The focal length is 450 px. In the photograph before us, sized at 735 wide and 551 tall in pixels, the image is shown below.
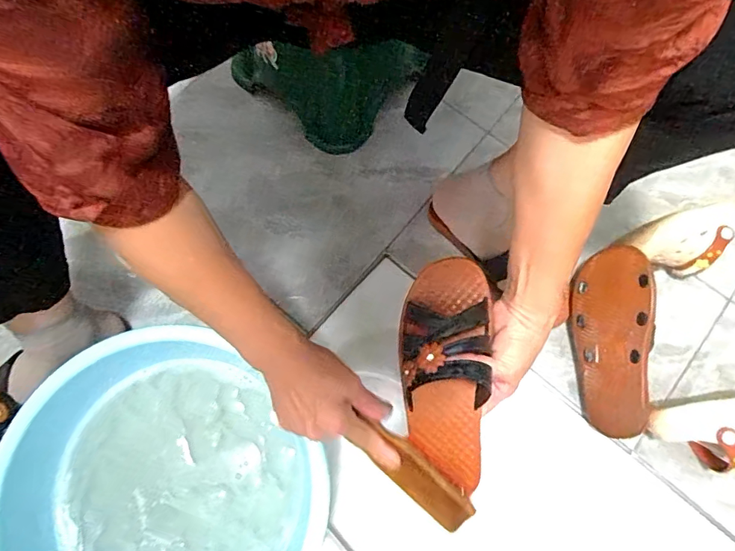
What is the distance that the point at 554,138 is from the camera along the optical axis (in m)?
0.346

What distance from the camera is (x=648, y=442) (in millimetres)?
586

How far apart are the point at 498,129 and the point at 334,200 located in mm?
276

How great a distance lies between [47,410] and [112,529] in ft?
0.494

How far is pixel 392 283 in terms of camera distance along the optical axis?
2.103ft

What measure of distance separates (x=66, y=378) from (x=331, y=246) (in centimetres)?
35.5

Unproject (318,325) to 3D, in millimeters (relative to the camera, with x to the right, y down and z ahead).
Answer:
(-66, 66, 600)

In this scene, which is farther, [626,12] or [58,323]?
[58,323]

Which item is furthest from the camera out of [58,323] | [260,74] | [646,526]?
[260,74]

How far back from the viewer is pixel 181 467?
508 mm

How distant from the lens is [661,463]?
0.581 meters

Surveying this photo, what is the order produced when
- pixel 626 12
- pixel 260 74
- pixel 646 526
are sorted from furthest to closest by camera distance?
pixel 260 74 → pixel 646 526 → pixel 626 12

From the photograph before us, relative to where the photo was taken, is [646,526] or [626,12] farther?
[646,526]

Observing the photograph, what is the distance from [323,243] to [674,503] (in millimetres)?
549

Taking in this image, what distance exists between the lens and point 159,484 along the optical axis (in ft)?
1.641

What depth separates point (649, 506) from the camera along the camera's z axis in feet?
1.890

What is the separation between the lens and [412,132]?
681 millimetres

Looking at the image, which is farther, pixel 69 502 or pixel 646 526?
pixel 646 526

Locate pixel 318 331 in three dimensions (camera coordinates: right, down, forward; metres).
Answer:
(-0.065, 0.074, 0.598)

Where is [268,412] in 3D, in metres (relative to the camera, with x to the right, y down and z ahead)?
(-0.119, 0.164, 0.539)

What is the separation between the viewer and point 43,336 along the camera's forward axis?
462 mm

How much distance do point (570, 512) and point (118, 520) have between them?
546mm

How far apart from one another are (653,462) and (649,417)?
0.255 ft
